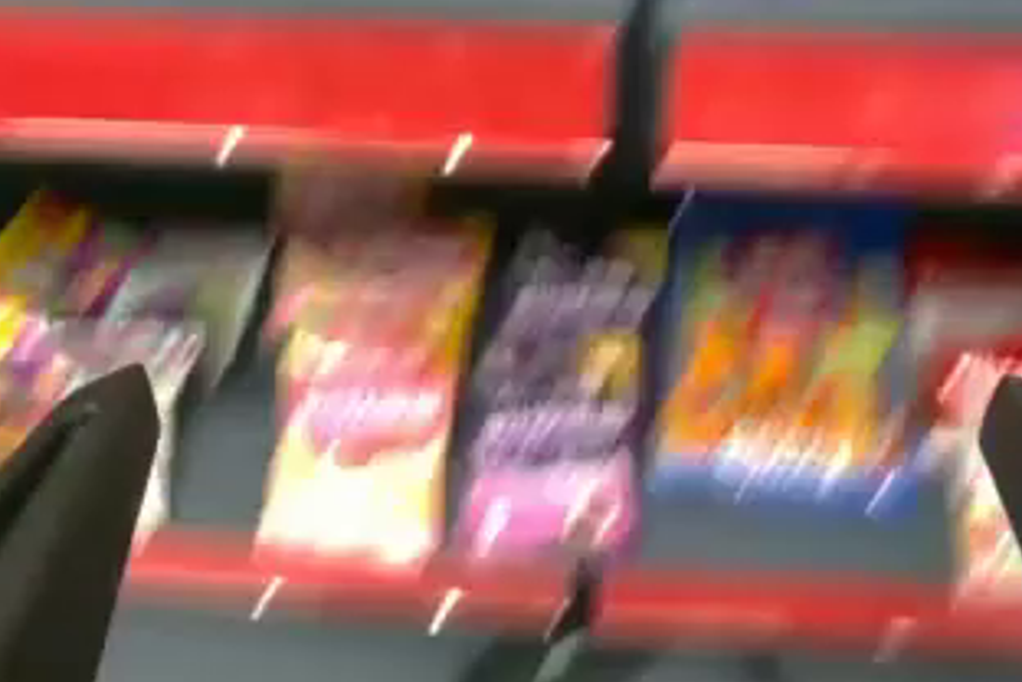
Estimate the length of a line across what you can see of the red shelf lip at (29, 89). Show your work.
True size ≈ 4.7 cm
Edge pixels: (27, 149), (32, 12)
Size in the image = √((32 - 27)² + (149 - 12)²) = 137 px
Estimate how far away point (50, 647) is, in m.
0.096
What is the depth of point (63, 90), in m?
0.355
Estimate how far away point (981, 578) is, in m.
0.663
